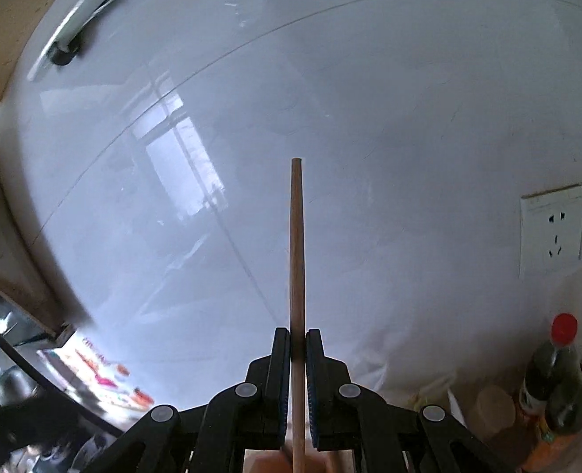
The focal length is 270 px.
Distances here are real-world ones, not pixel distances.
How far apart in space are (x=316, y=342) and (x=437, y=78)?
19.7 centimetres

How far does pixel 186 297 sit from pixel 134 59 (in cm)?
26.5

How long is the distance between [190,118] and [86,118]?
147mm

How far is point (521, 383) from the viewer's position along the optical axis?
0.818 ft

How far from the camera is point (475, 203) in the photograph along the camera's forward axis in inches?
7.54

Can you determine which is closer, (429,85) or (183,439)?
(183,439)

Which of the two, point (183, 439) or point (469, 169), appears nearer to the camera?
point (183, 439)

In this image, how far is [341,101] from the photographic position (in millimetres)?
184

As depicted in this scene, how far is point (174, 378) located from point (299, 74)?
47.2 centimetres

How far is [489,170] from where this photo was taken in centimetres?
17.7

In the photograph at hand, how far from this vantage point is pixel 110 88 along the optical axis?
0.673ft

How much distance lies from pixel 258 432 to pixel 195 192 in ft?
0.710

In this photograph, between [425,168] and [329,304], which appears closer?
[425,168]

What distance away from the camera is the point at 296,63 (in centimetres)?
17.7

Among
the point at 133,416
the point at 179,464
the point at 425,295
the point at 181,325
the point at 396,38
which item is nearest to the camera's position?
the point at 179,464

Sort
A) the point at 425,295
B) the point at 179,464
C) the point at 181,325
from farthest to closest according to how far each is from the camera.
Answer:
the point at 181,325
the point at 425,295
the point at 179,464

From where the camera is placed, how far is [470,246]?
8.16 inches

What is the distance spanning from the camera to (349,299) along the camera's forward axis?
255mm

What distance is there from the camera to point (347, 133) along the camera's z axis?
19.4 centimetres

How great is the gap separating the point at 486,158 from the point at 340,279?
0.169 metres

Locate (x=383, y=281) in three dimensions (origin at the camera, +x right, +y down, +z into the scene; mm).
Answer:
(84, 40, 240)

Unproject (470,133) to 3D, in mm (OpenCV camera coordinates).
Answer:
(136, -84, 170)

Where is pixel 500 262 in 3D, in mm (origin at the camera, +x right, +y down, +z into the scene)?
(198, 20, 205)
